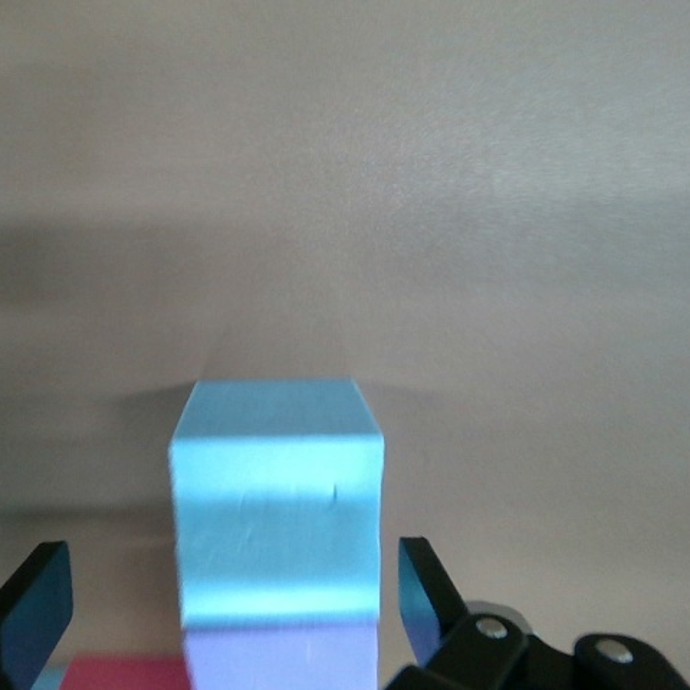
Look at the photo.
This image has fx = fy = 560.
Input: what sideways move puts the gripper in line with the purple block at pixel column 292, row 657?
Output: right 17 millimetres
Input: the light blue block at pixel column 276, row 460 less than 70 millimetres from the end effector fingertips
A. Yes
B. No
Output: A
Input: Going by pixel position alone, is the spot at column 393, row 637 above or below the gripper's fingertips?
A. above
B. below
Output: B
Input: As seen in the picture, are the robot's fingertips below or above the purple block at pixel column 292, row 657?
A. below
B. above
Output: B
